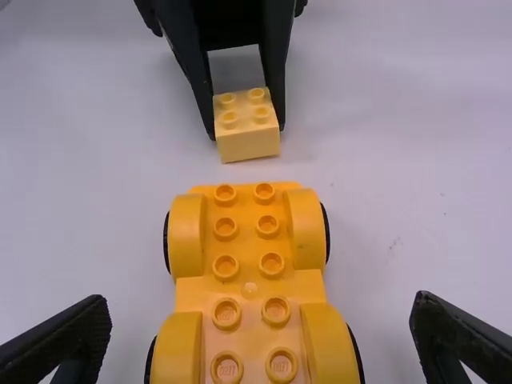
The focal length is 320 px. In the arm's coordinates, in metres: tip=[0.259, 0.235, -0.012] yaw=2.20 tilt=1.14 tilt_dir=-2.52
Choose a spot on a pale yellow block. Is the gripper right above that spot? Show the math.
Pale yellow block: pixel (248, 145)
Going straight down, the gripper lands at: (259, 318)
Offset right in the picture: about -0.005 m
Offset up in the picture: about 0.090 m
Picture right, in the arm's axes = (cos(yaw), sin(yaw)) = (cos(2.20), sin(2.20)) = (-0.589, 0.808)
Picture up, in the arm's axes = (-sin(yaw), cos(yaw)) = (-0.808, -0.589)
Move = offset right * picture right + offset up * picture up = -0.005 * (-0.589, 0.808) + 0.090 * (-0.808, -0.589) = (-0.070, -0.057) m
New position = tip + move = (0.259, 0.235) + (-0.070, -0.057) = (0.189, 0.178) m
Length of the move = sqrt((-0.070)^2 + (-0.057)^2) = 0.090 m
Lined up (within 0.02 m)? 0.090 >= 0.02, so no
